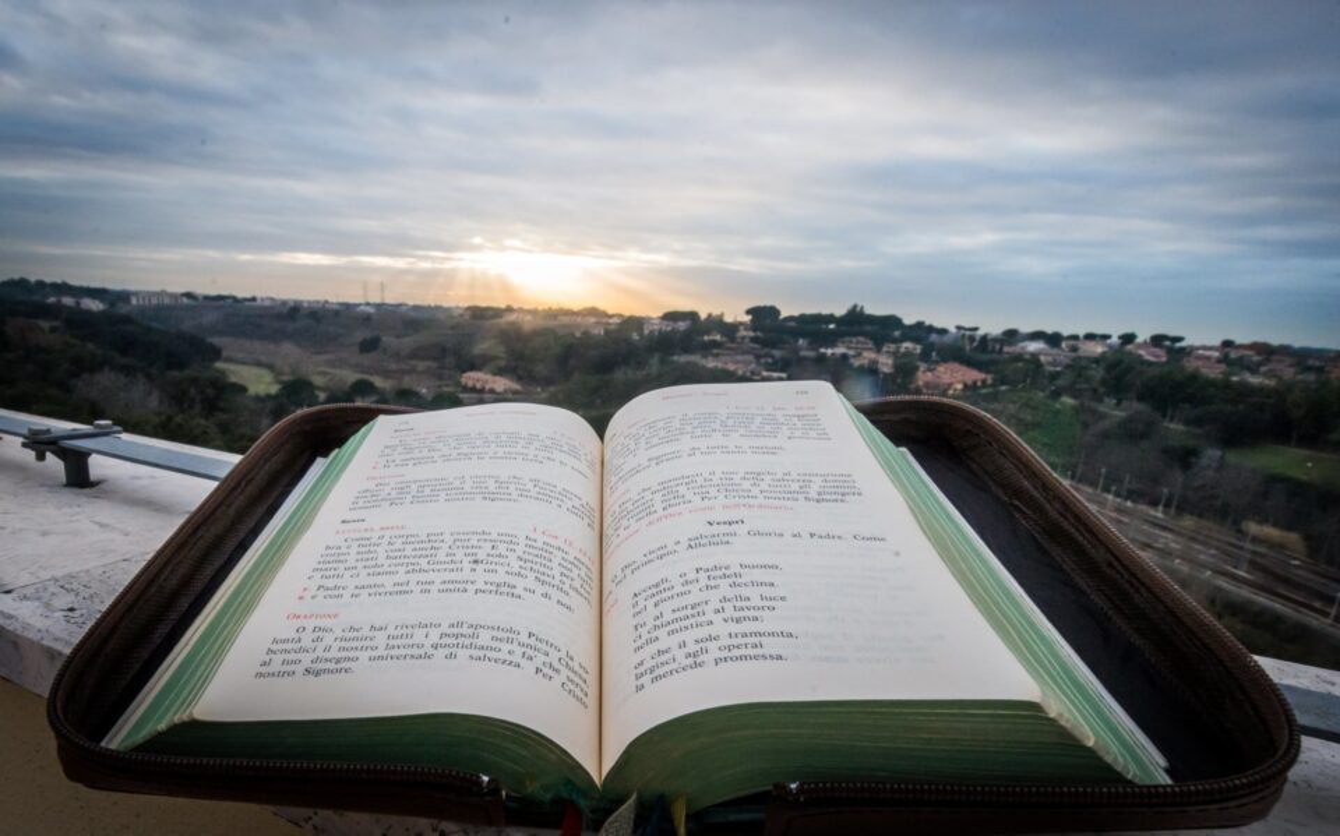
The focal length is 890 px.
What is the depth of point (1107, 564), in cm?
26.4
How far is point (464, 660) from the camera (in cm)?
21.1
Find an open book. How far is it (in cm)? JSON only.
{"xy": [634, 617], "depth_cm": 23.2}
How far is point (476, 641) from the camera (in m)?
0.217
